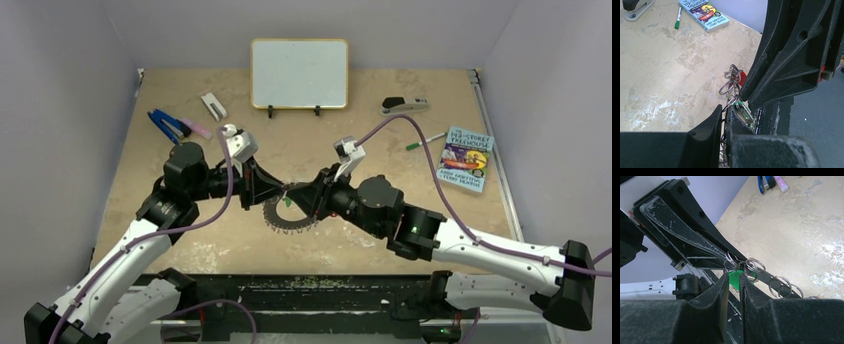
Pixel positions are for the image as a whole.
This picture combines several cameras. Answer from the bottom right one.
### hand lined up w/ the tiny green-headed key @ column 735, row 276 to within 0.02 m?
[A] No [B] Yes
B

